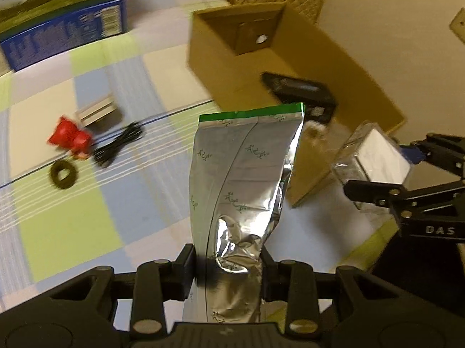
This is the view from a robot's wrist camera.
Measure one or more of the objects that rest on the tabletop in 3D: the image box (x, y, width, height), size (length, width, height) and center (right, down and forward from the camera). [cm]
1. red figurine: [48, 116, 44, 43]; [6.2, 4.0, 3.9]; [-23.7, -5.1, 34.3] cm

